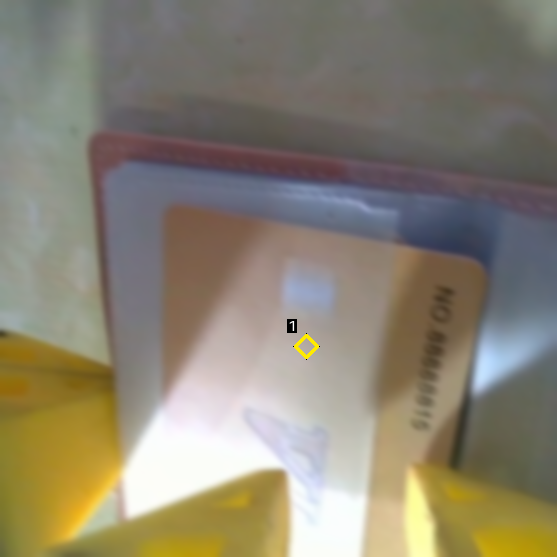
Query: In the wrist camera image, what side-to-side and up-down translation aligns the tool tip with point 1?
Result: Left: 0.7 cm, up: 2.1 cm.
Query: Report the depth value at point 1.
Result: ~9.5 cm.
